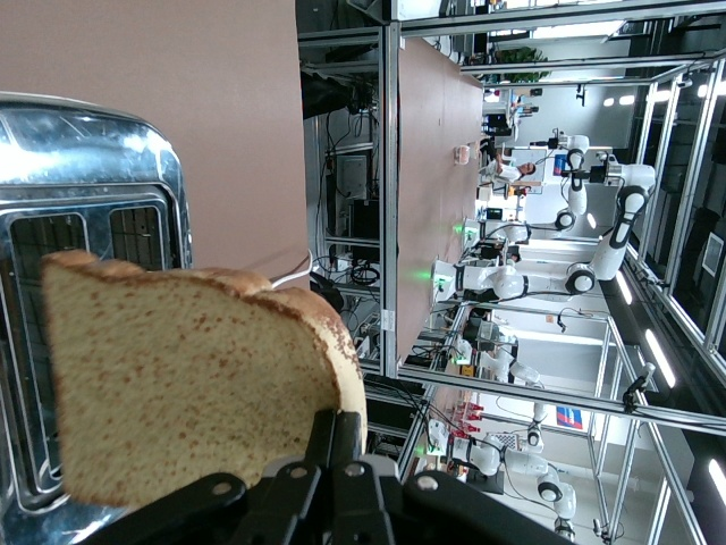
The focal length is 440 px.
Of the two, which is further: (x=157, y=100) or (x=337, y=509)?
(x=157, y=100)

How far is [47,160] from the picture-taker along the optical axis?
0.682ft

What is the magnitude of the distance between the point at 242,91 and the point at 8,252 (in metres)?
0.489

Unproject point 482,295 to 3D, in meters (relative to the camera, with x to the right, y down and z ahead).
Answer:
(0.600, 0.110, 2.255)

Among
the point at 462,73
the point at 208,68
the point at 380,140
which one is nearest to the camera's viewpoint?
the point at 208,68

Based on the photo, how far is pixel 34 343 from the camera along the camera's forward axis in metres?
0.215

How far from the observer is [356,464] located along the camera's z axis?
0.118 meters

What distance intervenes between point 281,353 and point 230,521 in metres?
0.063

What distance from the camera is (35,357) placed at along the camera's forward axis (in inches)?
8.47

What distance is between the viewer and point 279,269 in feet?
2.492

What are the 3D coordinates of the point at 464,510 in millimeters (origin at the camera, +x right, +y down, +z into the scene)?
(22, 53, 98)

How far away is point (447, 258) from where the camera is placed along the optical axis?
242.0 centimetres

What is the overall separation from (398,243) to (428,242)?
0.476m

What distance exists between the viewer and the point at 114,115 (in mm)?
244

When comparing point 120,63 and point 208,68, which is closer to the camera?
point 120,63

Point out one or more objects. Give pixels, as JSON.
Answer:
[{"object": "person", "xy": [499, 170]}]

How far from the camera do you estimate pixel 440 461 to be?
2451 mm

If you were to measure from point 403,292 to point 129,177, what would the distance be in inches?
55.27
